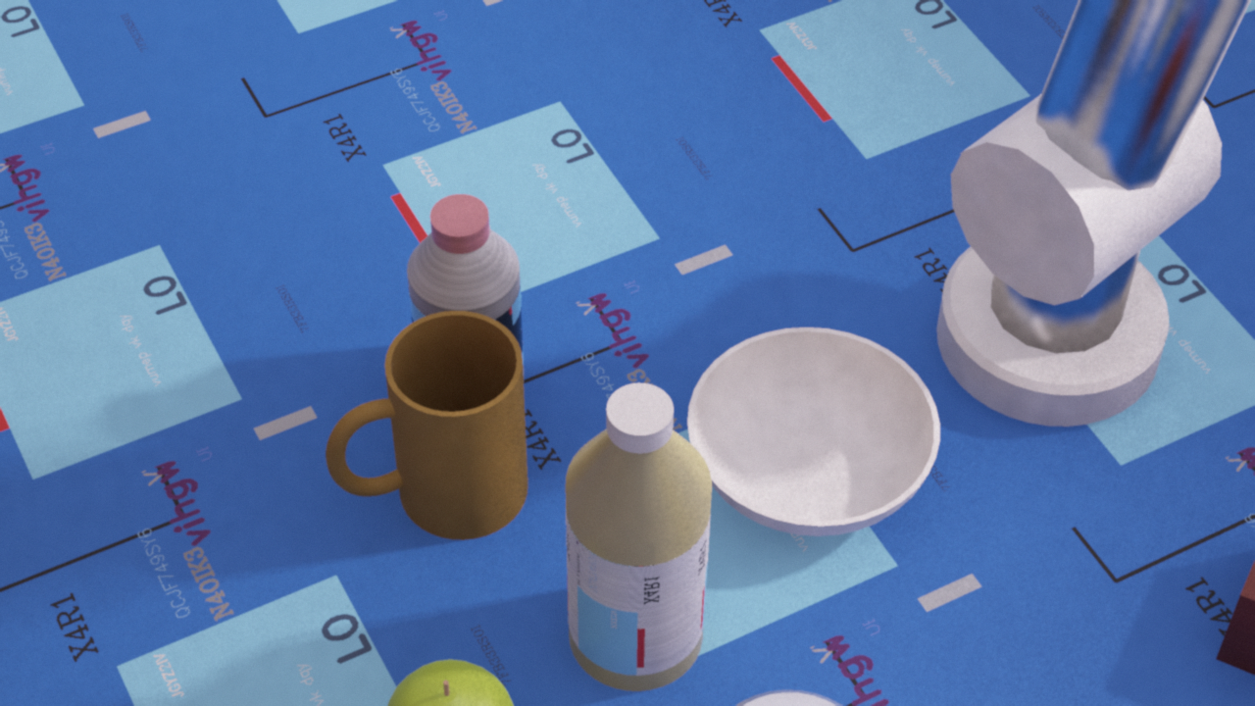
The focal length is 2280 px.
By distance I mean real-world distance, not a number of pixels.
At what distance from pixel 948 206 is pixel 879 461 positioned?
20.2cm

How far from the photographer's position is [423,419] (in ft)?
3.69

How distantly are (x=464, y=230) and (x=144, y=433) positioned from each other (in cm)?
22.4

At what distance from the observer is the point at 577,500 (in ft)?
3.44

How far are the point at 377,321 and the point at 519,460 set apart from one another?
0.16 meters

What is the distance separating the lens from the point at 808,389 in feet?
4.10

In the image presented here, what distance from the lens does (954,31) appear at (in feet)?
4.77

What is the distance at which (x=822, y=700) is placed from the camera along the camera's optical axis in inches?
43.13

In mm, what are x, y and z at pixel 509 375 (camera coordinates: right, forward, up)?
(-61, 1173, -11)

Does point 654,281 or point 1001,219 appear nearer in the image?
point 1001,219

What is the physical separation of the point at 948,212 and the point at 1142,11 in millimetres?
327

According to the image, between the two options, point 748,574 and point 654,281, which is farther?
point 654,281

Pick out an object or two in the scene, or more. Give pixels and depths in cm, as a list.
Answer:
- bowl [814, 430]: 124.0 cm

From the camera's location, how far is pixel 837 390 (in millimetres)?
1246

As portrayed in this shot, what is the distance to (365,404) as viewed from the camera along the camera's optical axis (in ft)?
3.73

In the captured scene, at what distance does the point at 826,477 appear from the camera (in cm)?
122.0

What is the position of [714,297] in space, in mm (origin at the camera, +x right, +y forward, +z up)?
(50, 1307, 32)

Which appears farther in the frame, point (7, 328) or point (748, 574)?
point (7, 328)
